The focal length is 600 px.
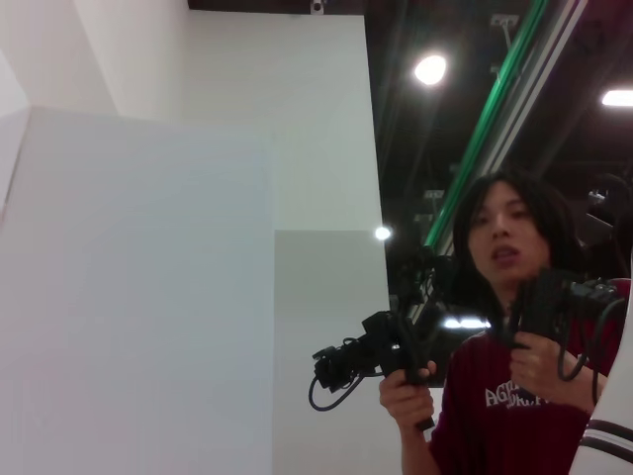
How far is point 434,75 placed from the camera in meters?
3.822

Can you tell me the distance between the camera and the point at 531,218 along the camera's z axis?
1103 mm

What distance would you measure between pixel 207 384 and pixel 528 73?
318.9 centimetres

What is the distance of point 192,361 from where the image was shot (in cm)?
79.8

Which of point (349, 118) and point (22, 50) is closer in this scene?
point (22, 50)

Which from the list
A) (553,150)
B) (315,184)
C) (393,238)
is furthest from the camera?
(393,238)

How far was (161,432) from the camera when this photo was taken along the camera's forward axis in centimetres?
74.8

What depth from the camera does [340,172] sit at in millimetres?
2243

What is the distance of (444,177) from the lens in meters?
5.110

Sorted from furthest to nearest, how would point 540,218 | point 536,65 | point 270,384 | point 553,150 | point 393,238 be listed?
point 393,238 → point 553,150 → point 536,65 → point 540,218 → point 270,384

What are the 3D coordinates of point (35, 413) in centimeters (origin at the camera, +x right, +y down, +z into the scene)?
(-33.2, 20.9, 73.5)

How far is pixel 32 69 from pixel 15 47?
0.072m

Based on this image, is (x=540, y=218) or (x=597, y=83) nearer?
(x=540, y=218)

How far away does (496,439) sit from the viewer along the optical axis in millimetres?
1067

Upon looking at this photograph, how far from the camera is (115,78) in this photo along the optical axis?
62.16 inches

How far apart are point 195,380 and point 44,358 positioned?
191 mm

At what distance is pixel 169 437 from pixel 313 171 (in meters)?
1.583

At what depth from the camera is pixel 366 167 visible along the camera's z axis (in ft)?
7.425

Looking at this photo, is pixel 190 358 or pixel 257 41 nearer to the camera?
pixel 190 358

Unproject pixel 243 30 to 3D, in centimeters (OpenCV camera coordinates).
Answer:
(-27.7, -88.4, 254.6)

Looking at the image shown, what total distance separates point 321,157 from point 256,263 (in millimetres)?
1429

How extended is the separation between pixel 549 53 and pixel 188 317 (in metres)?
3.023

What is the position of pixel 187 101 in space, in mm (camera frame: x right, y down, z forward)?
(-474, -539, 2343)
